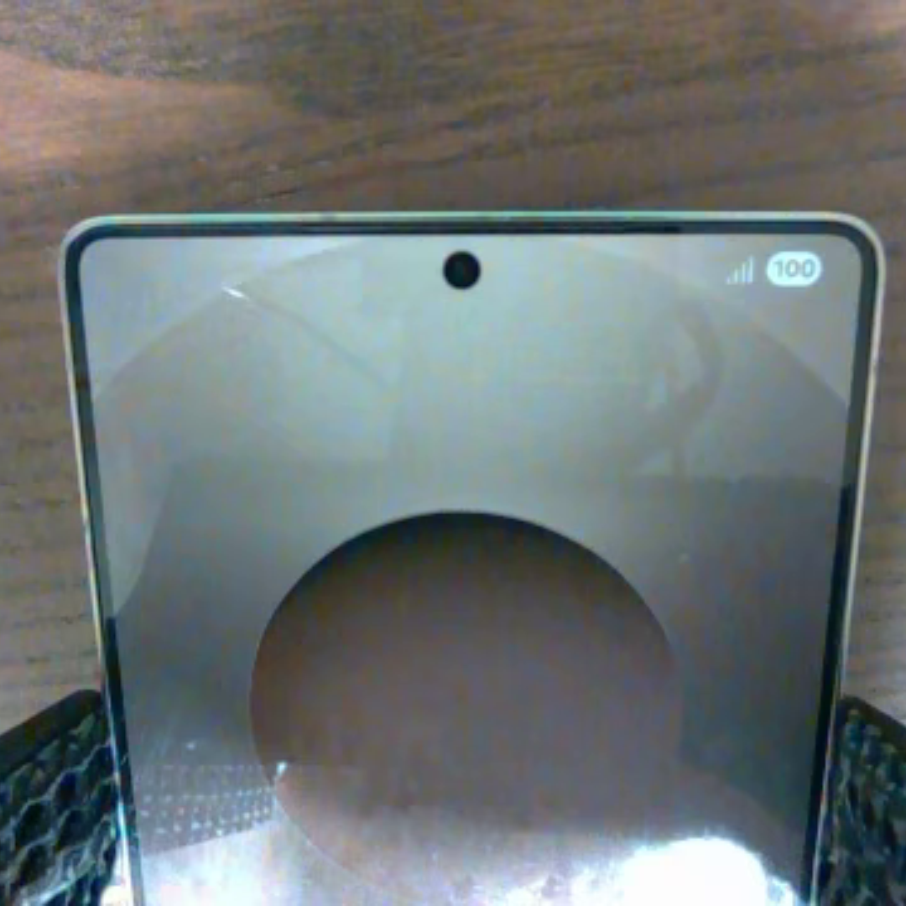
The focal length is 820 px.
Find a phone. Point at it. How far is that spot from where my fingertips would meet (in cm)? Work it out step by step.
Where the fingertips would meet: pixel (461, 744), depth ≈ 9.5 cm
Phone: pixel (471, 436), depth ≈ 8.1 cm
Forward = object depth - fingertip depth = 8.1 - 9.5 = -1.4 cm
Right of the fingertips ≈ 0.1 cm
Down from the fingertips ≈ -3.6 cm
Straight-line distance = √(forward² + right² + down²) = √((-1.4)² + 0.1² + (-3.6)²) = 3.9 cm
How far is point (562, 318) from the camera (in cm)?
7.8
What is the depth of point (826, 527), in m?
0.085
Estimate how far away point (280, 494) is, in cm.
8.2
